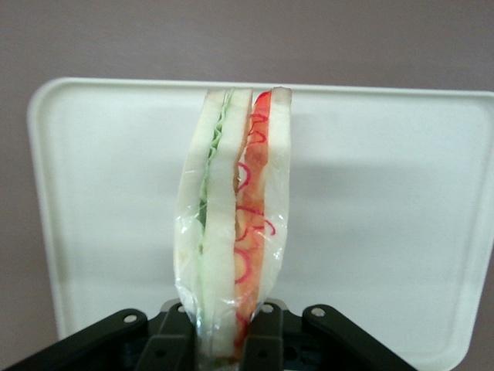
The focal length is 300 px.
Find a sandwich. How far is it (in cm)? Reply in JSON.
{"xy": [231, 224], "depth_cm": 11.3}
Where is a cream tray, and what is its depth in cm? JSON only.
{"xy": [386, 193], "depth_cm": 25.5}
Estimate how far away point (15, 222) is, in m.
0.246
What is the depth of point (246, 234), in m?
0.113
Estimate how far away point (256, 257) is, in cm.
11.1
